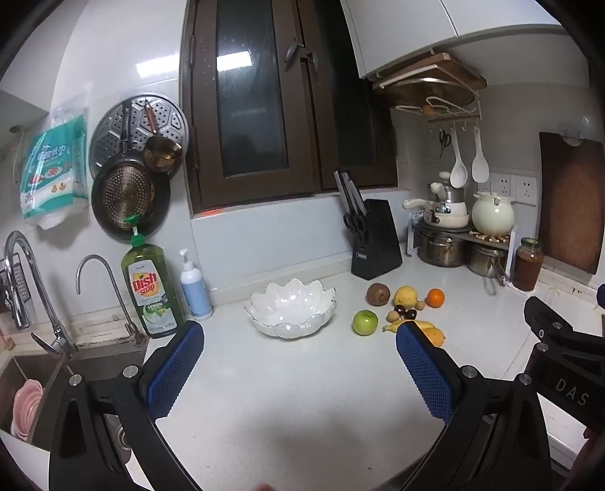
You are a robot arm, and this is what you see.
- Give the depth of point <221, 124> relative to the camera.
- Point <221, 124> has a depth from the camera of 21.9 in.
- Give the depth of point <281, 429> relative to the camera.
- Point <281, 429> has a depth from the camera of 10.1 in.
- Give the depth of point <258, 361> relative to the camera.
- Point <258, 361> has a depth from the camera of 15.8 in.
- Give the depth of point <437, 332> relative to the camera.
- Point <437, 332> has a depth from the camera of 13.8 in.
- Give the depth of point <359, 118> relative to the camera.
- Point <359, 118> has a depth from the camera of 28.5 in.
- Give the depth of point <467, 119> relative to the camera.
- Point <467, 119> has a depth from the camera of 20.4 in.
